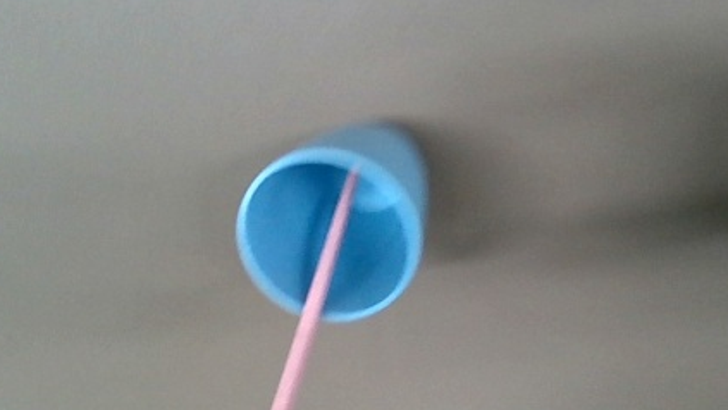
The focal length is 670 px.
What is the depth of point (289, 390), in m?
0.25
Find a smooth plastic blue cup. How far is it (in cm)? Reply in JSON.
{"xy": [288, 205], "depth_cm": 33.7}
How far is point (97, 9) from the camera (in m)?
0.37
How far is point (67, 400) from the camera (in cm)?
48.8
